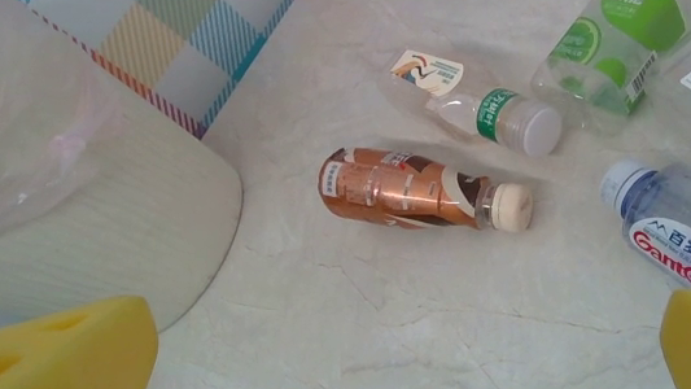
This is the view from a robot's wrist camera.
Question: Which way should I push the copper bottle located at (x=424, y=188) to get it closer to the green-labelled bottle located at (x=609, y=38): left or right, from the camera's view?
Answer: right

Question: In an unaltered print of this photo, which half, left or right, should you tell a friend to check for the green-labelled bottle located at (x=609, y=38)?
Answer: right

